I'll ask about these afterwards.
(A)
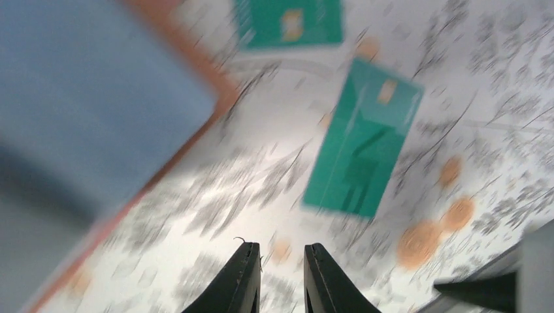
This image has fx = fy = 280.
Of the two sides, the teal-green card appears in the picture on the right.
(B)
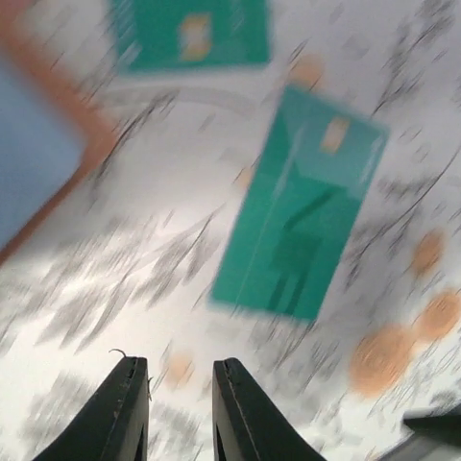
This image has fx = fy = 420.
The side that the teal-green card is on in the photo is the right.
